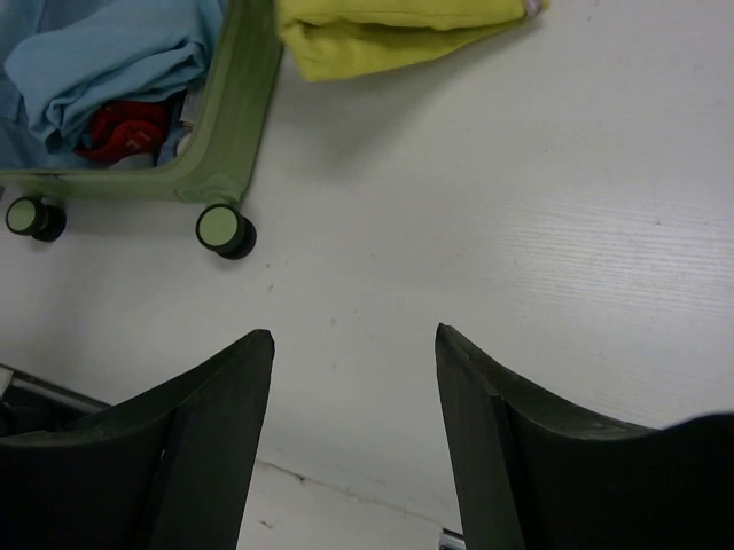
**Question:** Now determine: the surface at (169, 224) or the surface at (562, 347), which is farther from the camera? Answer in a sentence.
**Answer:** For the surface at (169, 224) versus the surface at (562, 347), the deeper object is the surface at (169, 224).

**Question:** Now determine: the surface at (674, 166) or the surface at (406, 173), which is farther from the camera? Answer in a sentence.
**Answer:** For the surface at (674, 166) versus the surface at (406, 173), the deeper object is the surface at (406, 173).

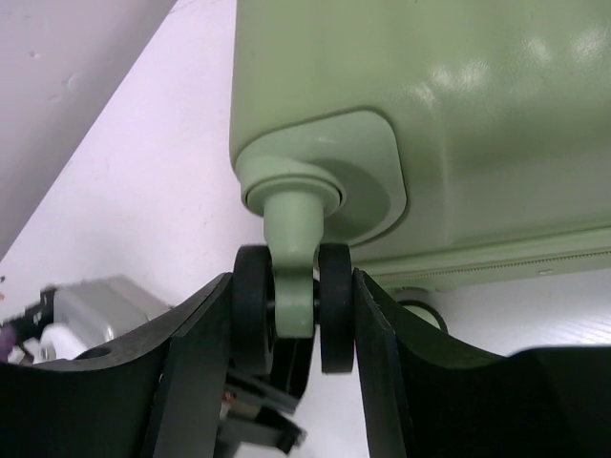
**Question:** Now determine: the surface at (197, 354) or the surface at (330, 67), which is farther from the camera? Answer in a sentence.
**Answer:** For the surface at (197, 354) versus the surface at (330, 67), the deeper object is the surface at (330, 67).

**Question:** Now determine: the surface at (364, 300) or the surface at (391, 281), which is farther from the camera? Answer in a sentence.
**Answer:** For the surface at (364, 300) versus the surface at (391, 281), the deeper object is the surface at (391, 281).

